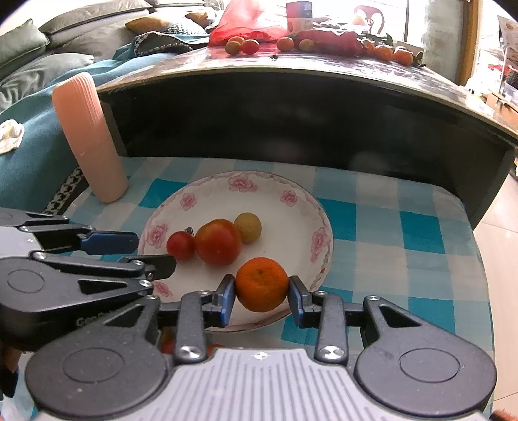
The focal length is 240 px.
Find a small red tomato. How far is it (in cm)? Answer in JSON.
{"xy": [181, 245], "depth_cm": 21.7}
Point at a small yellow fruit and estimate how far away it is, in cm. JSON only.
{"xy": [247, 227], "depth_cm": 23.0}
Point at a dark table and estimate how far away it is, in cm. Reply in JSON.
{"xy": [323, 74], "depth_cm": 20.9}
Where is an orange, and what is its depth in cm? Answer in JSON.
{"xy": [261, 284], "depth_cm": 13.1}
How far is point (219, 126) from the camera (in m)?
0.302
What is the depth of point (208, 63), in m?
0.267
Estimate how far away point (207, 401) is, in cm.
4.0
